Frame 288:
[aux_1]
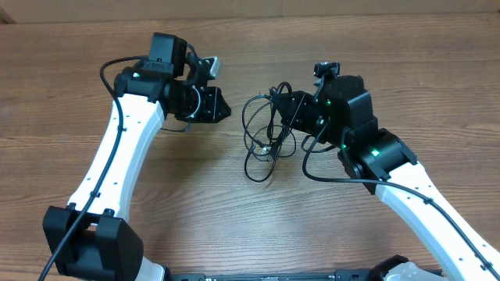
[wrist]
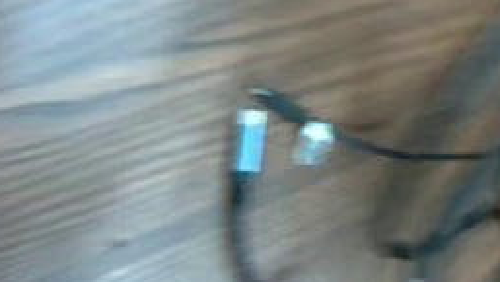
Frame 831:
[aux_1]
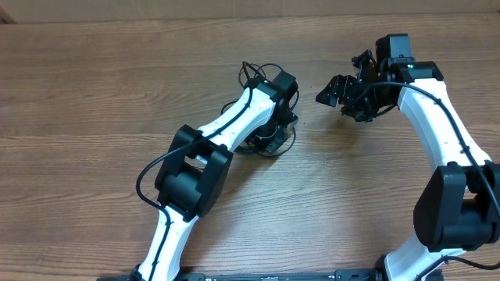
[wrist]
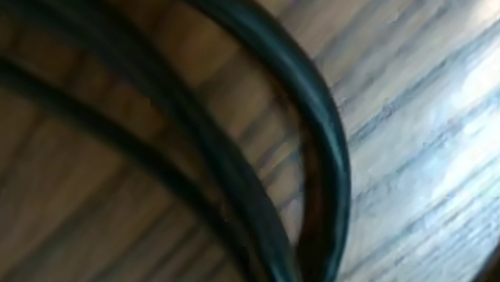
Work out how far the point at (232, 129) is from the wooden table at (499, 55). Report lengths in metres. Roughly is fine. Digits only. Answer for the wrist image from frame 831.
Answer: 0.04
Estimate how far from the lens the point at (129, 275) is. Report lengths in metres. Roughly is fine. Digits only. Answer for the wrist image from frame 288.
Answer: 0.28
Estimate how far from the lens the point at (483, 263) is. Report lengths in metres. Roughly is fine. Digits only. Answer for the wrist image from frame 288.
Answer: 0.35
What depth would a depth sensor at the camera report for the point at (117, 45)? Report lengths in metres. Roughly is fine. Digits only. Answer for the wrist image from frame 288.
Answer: 0.27
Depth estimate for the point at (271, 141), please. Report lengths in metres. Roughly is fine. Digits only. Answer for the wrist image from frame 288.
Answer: 0.30
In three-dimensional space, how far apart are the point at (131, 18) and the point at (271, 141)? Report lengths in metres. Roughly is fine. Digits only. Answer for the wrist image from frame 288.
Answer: 0.08
